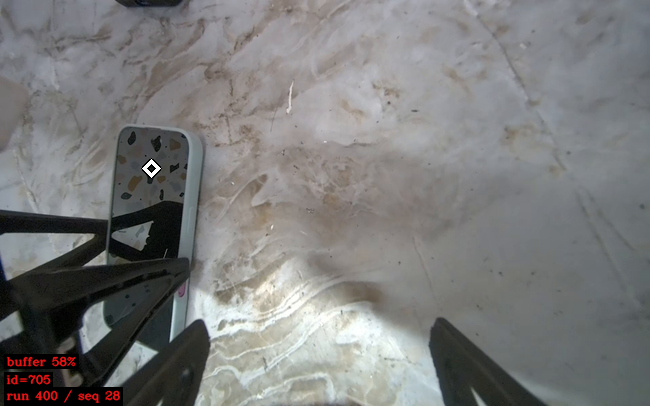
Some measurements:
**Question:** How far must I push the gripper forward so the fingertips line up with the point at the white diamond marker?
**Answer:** 3.7in

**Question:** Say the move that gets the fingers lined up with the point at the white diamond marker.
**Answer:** 4.7in to the left, 1.3in up

